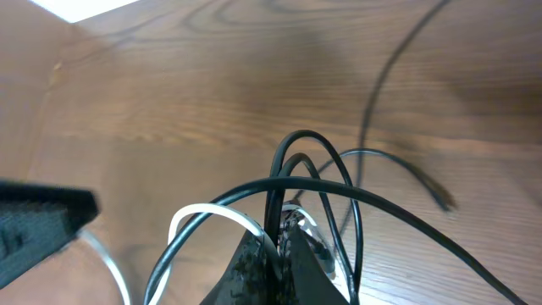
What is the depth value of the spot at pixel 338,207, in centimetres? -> 33 cm.
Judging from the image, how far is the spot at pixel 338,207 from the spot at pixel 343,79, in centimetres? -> 17 cm.
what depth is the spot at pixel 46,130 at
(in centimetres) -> 76 cm.
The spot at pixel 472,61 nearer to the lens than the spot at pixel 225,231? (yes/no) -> Yes.
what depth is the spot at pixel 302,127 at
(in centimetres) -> 38 cm.
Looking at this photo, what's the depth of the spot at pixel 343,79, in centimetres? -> 37 cm.
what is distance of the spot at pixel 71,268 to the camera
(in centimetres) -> 56 cm.
